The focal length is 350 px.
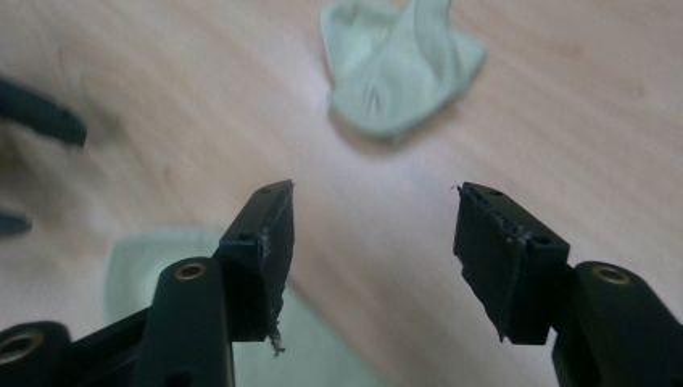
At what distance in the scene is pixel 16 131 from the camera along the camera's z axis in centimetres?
20.0

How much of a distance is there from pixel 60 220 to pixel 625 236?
288 millimetres

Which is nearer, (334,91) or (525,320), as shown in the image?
(525,320)

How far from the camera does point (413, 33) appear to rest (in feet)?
0.632

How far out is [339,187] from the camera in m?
0.184

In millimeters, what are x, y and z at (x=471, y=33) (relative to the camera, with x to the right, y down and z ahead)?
(82, -100, 219)

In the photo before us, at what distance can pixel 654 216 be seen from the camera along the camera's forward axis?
0.176m

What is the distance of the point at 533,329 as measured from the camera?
75mm

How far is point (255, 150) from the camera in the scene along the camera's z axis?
193 millimetres

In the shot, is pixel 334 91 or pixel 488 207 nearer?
pixel 488 207

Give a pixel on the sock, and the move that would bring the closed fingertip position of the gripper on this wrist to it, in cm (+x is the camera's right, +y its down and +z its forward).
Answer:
(398, 68), offset (2.3, -7.4, 7.8)

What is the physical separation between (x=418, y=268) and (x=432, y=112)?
0.080 metres

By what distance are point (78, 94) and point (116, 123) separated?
0.035 metres

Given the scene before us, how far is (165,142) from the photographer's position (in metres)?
0.196

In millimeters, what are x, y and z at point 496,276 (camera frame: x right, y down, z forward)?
(36, 19, 80)

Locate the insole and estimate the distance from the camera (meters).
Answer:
[152,258], 0.173 meters

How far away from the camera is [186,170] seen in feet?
0.622

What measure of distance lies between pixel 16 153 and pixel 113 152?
55 mm

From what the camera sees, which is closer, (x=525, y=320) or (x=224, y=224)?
(x=525, y=320)
